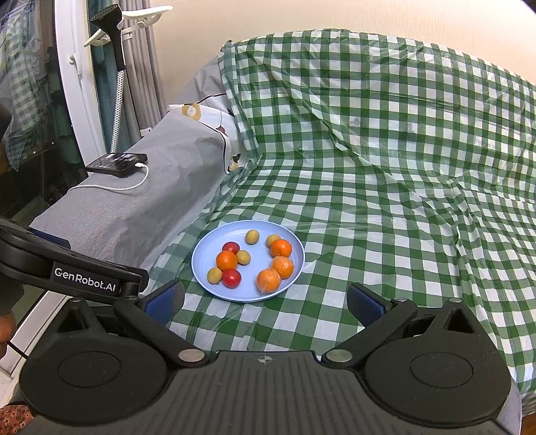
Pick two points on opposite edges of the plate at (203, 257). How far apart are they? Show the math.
Real size ≈ 19.5 cm
Edge pixels: (191, 261), (304, 261)
Size in the image = 304 - 191 = 113 px
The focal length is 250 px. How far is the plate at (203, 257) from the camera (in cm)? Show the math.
Depth = focal length × real size / size in the image = 250 × 19.5 / 113 = 43.1 cm
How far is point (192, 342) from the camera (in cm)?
33.2
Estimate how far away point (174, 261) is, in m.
0.412
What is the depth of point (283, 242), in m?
0.441
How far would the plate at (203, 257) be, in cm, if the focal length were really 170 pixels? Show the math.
Depth = focal length × real size / size in the image = 170 × 19.5 / 113 = 29.3 cm
